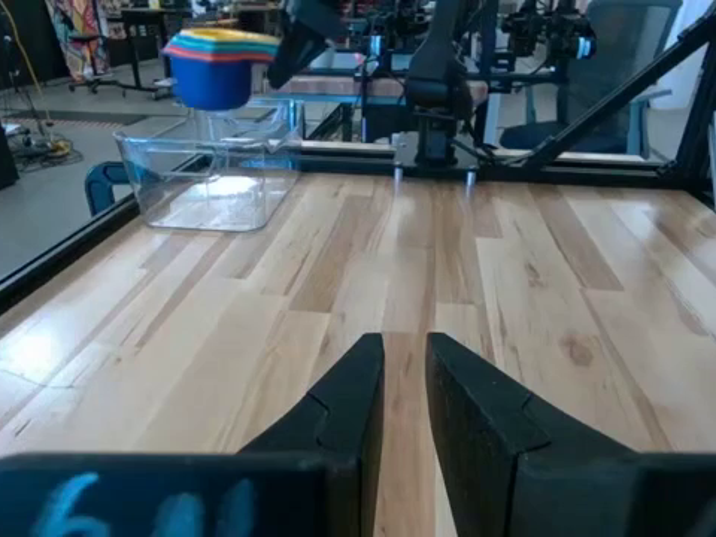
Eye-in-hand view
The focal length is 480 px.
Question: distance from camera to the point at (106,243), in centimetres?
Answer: 53.5 cm

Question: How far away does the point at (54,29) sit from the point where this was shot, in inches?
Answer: 168.5 in

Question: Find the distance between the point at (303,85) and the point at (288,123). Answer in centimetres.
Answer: 122.5 cm

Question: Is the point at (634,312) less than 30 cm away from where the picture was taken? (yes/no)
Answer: No

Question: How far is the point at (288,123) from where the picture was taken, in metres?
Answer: 0.664 m

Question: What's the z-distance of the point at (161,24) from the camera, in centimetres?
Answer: 448.1 cm

